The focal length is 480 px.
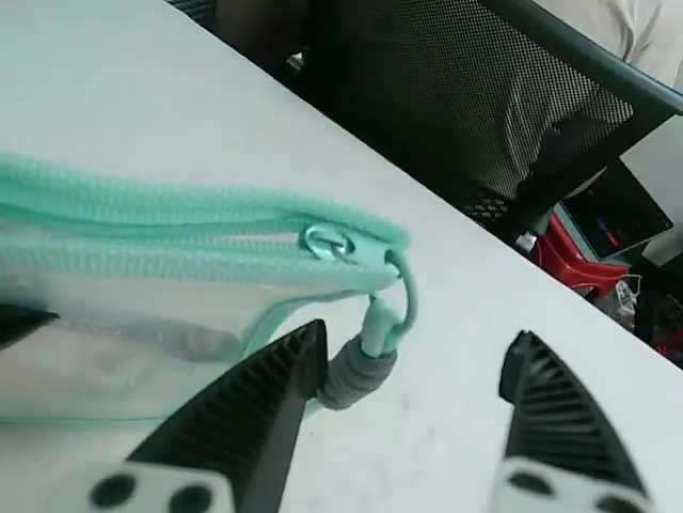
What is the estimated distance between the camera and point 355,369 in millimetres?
161

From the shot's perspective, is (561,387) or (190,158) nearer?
(561,387)

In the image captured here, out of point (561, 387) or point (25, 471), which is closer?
point (561, 387)

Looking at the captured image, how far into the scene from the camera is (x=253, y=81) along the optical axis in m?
0.502

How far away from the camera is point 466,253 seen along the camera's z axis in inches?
19.40

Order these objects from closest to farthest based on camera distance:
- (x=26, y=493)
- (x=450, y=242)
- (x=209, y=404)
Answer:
(x=209, y=404) → (x=26, y=493) → (x=450, y=242)

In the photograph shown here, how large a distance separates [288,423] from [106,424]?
0.198 meters

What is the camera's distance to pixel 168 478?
0.253 feet

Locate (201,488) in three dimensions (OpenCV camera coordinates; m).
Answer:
(-0.024, 0.037, 0.076)

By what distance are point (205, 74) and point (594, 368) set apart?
0.480 metres

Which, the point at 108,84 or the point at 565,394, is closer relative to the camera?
the point at 565,394

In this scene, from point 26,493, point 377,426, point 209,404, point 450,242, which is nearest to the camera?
point 209,404

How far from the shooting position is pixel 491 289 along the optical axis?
1.563ft

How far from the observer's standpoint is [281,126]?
18.77 inches

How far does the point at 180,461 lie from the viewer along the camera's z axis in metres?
0.083

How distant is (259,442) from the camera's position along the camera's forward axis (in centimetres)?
9.1

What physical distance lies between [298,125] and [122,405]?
32.0cm

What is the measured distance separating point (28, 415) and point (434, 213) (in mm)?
386

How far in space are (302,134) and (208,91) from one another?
3.79 inches

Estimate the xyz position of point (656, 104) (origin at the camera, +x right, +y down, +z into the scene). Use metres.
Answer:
(0.344, -0.173, 0.546)

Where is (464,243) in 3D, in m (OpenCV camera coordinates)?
(0.116, -0.014, 0.501)

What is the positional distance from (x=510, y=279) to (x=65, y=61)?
45.5 cm

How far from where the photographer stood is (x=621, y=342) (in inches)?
20.66
